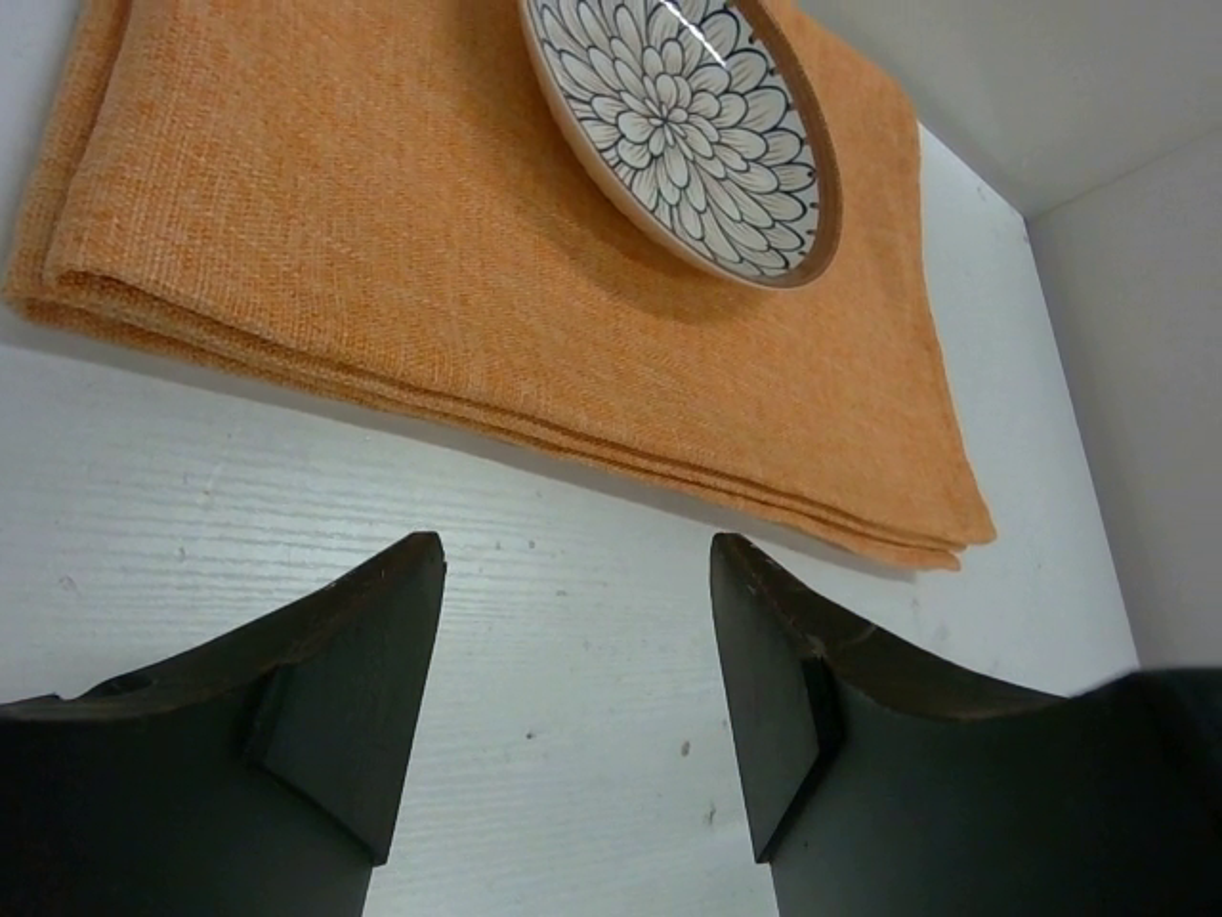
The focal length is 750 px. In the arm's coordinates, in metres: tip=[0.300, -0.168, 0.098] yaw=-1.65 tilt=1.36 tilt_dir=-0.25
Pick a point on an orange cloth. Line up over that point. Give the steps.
Orange cloth: at (333, 199)
Going straight down, the gripper lands at: (390, 626)
Gap right in the picture ≈ -0.044 m
Gap up in the picture ≈ 0.119 m
Picture right, in the arm's axes = (cos(yaw), sin(yaw)) = (cos(-1.65), sin(-1.65)) = (-0.079, -0.997)
Picture up, in the arm's axes = (-sin(yaw), cos(yaw)) = (0.997, -0.079)
Move = gap right × picture right + gap up × picture up = -0.044 × (-0.079, -0.997) + 0.119 × (0.997, -0.079) = (0.122, 0.034) m
Goal = tip + move = (0.300, -0.168) + (0.122, 0.034) = (0.422, -0.134) m
Length of the move = √(0.122² + 0.034²) = 0.127 m
Lined up to begin with (within 0.02 m)? 0.127 ≥ 0.02, so no
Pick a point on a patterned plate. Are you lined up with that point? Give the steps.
Patterned plate: at (680, 100)
Going straight down, the gripper lands at: (390, 626)
Gap right in the picture ≈ 0.109 m
Gap up in the picture ≈ 0.271 m
Picture right, in the arm's axes = (cos(yaw), sin(yaw)) = (cos(-1.65), sin(-1.65)) = (-0.079, -0.997)
Picture up, in the arm's axes = (-sin(yaw), cos(yaw)) = (0.997, -0.079)
Move = gap right × picture right + gap up × picture up = 0.109 × (-0.079, -0.997) + 0.271 × (0.997, -0.079) = (0.262, -0.130) m
Goal = tip + move = (0.300, -0.168) + (0.262, -0.130) = (0.562, -0.298) m
Length of the move = √(0.262² + (-0.130)²) = 0.292 m
Lined up (within 0.02 m)? 0.292 ≥ 0.02, so no
